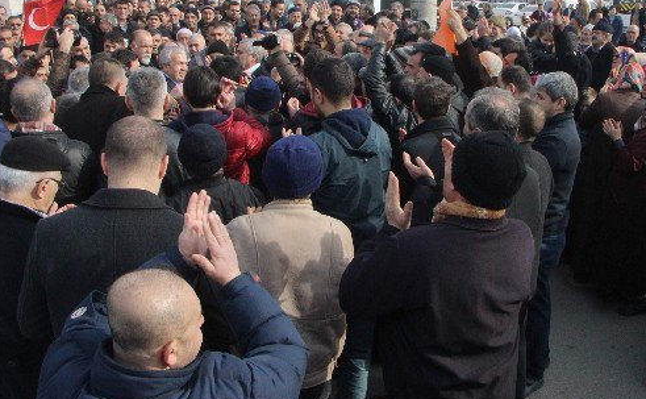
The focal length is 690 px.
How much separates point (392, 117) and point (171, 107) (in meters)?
1.63

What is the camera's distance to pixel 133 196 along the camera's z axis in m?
2.54

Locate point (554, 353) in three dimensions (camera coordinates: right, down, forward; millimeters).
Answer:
(1624, 1080, 4782)

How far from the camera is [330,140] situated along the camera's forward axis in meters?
3.79

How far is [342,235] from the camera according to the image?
114 inches

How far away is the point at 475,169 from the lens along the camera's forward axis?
7.62 ft

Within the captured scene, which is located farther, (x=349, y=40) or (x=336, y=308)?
(x=349, y=40)

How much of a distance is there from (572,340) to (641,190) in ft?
4.00

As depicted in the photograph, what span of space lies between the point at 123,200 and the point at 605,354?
3.67m

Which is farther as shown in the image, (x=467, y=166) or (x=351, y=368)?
(x=351, y=368)

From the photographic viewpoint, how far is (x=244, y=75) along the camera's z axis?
6.25 m

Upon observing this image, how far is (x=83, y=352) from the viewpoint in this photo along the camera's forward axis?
1.88 m

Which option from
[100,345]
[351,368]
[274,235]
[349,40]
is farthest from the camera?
[349,40]

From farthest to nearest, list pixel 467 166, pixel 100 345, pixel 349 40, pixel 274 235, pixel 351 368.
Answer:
pixel 349 40 → pixel 351 368 → pixel 274 235 → pixel 467 166 → pixel 100 345

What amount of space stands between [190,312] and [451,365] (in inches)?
40.4

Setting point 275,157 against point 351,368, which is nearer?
point 275,157

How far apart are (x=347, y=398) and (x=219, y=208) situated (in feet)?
4.32

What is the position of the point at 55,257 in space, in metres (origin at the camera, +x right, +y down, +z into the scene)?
(-0.93, 0.20, 2.45)

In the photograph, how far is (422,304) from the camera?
233 cm

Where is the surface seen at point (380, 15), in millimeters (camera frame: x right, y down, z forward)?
(874, -2777, 10360)

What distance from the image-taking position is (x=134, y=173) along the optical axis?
2.64 metres

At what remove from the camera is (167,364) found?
175 cm

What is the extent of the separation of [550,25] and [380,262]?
7.98 meters
